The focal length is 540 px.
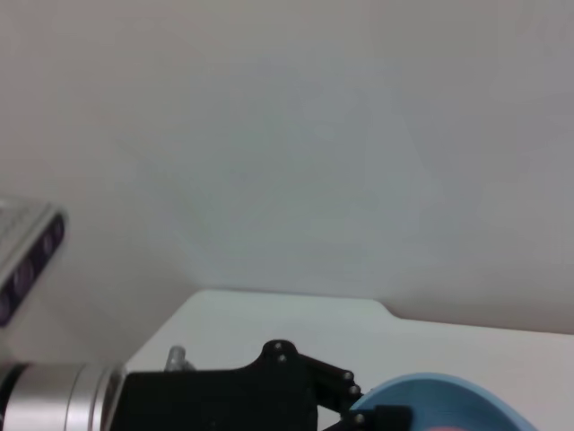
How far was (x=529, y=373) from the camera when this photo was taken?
0.416 meters

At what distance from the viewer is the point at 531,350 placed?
43.0 centimetres

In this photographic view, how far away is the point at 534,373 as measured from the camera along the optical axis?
1.354 feet

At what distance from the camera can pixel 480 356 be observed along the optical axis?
17.89 inches

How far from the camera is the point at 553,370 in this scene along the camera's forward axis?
1.333 feet

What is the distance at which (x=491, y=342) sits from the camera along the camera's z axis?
45.9cm
